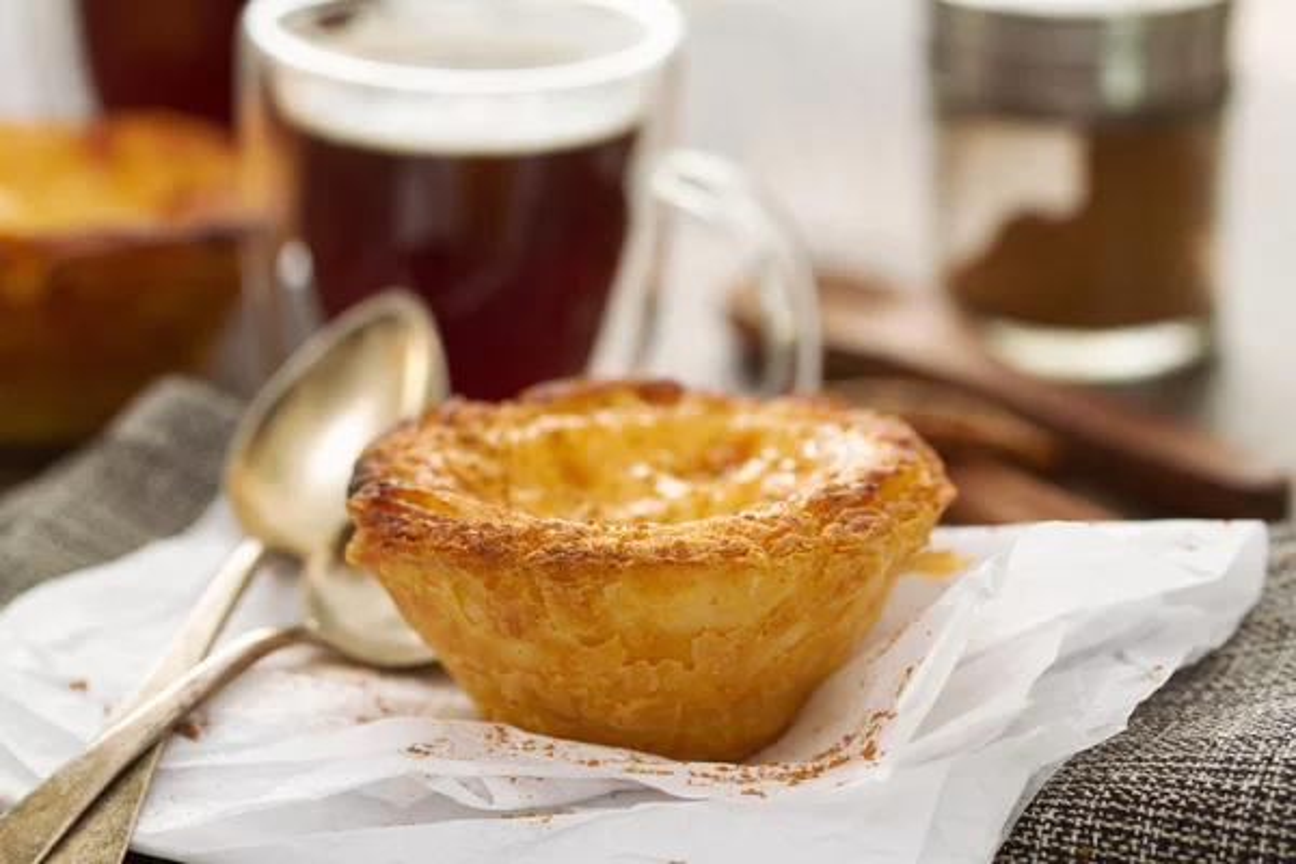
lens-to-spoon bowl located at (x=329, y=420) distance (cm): 41.2
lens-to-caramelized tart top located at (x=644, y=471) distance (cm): 35.0
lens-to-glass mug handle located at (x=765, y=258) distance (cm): 48.4
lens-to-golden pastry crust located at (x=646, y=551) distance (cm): 31.6
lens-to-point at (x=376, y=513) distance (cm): 32.9
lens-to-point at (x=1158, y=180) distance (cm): 49.2
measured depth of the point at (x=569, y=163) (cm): 46.1
